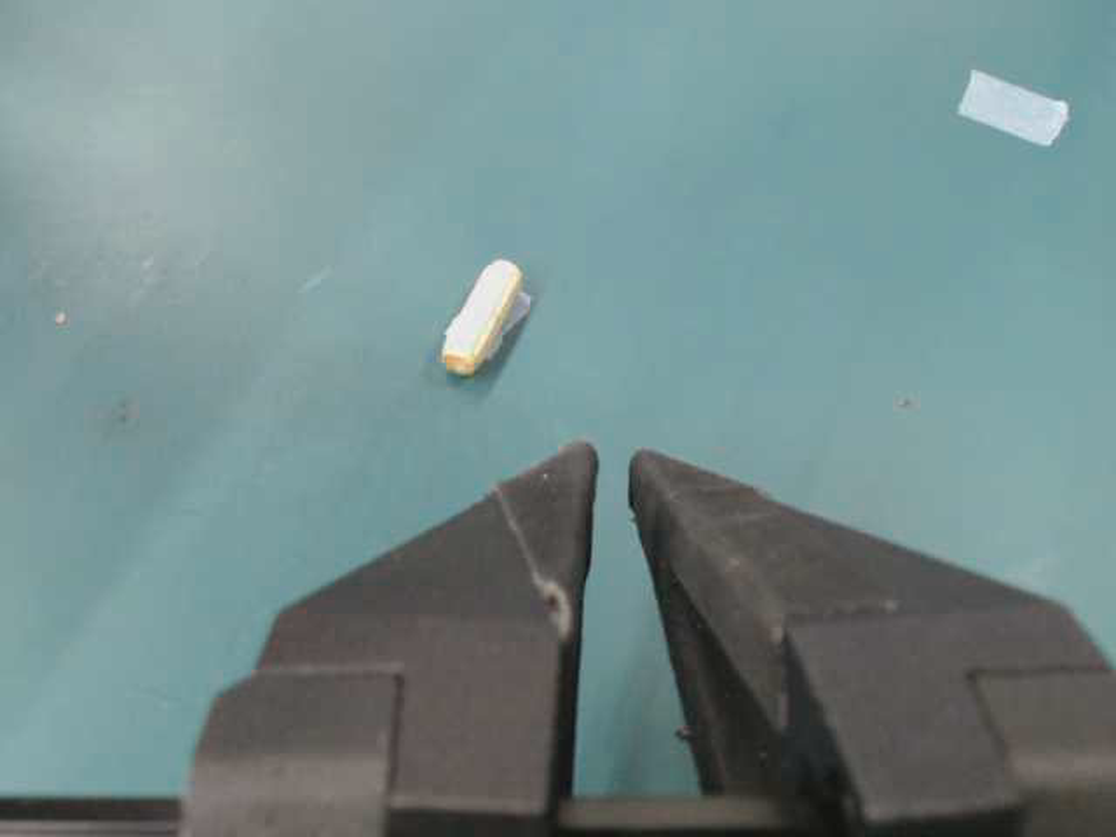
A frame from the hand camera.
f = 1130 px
Do you know how wide the rod is? No need to be exact. Tell me briefly.

About 12 mm.

From the camera, how far is the rod? No need to be exact. Tell me briefly.

Around 246 mm.

So how far away from us is the tape square in this picture? No need to be exact. Tell me briefly.

Its depth is about 327 mm.

